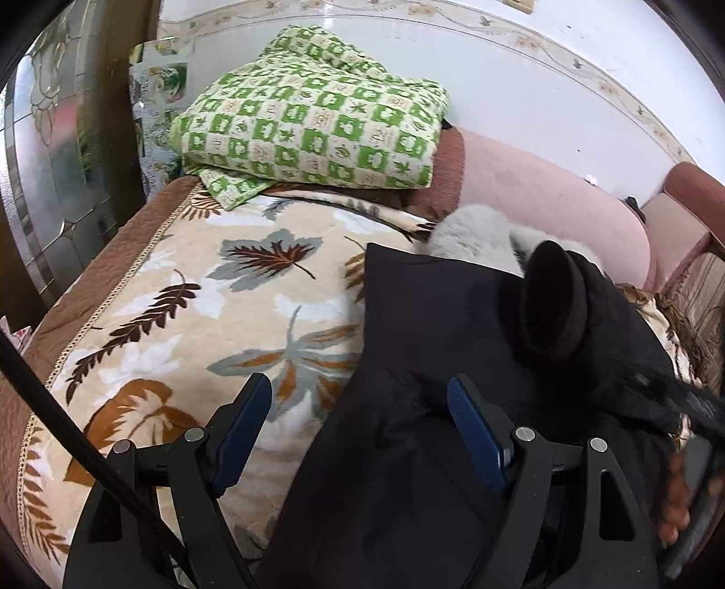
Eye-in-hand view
* **front-most of the green checked quilt near 313,132, pixel 313,422:** pixel 313,422
* **measured depth of pixel 183,323 (mm):** 264
* **camera-to-pink bolster near 544,190 distance (mm):** 449
* **distance camera to pixel 469,76 (mm):** 509
